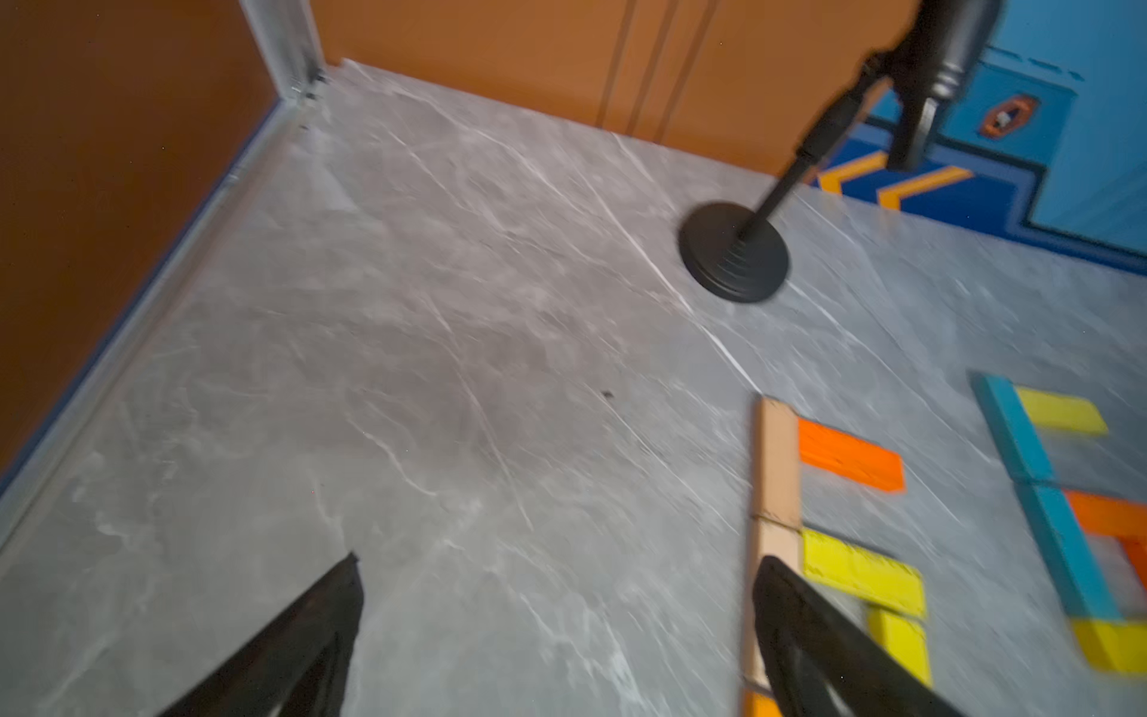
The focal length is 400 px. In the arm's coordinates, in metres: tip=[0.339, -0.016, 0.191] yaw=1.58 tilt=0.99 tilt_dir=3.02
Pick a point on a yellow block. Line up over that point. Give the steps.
Yellow block: at (842, 566)
Where the gripper would land: (506, 586)
Error right in the image ≈ 0.227 m
Error up in the image ≈ 0.011 m
Image right, in the arm's axes = (cos(yaw), sin(yaw)) = (cos(1.58), sin(1.58)) = (-0.009, 1.000)
Image up, in the arm's axes = (-sin(yaw), cos(yaw)) = (-1.000, -0.009)
Move = error right * image right + error up * image up = 0.227 * (-0.009, 1.000) + 0.011 * (-1.000, -0.009) = (-0.013, 0.227) m
New position = tip + move = (0.339, -0.016) + (-0.013, 0.227) = (0.326, 0.211) m
Length of the move = sqrt((-0.013)^2 + 0.227^2) = 0.227 m
Lined up to begin with (within 0.02 m)? 0.227 >= 0.02, so no
